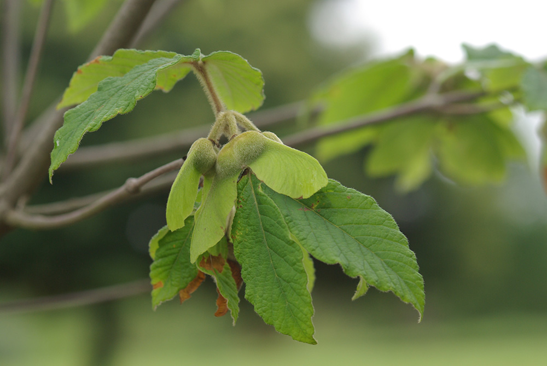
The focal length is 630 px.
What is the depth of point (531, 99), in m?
0.336
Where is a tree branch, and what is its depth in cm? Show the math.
Position in the image: (91, 208)
Edges: (12, 226), (181, 165)
Span in the image = sqrt((181 - 12)^2 + (226 - 165)^2) = 180 px
Physical span: about 7.2 cm
Depth = focal length * physical span / span in the image = 630 * 7.2 / 180 = 25.2 cm
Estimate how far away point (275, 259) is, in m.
0.189
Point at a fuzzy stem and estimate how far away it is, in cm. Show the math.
Position in the image: (208, 87)
Edges: (196, 61), (220, 112)
Span in the image = sqrt((220 - 196)^2 + (112 - 61)^2) = 56 px
Physical span: about 2.0 cm
Depth = focal length * physical span / span in the image = 630 * 2.0 / 56 = 22.5 cm
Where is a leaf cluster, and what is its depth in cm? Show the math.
Position in the image: (244, 197)
Edges: (82, 65), (422, 314)
Span in the image = sqrt((422 - 82)^2 + (314 - 65)^2) = 421 px
Physical span: about 12.9 cm
Depth = focal length * physical span / span in the image = 630 * 12.9 / 421 = 19.3 cm
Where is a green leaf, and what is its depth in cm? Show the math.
Position in the image: (271, 264)
Edges: (242, 179), (297, 340)
Span in the image = sqrt((297 - 242)^2 + (340 - 179)^2) = 170 px
Physical span: about 5.1 cm
Depth = focal length * physical span / span in the image = 630 * 5.1 / 170 = 18.9 cm
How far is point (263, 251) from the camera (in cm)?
19.0
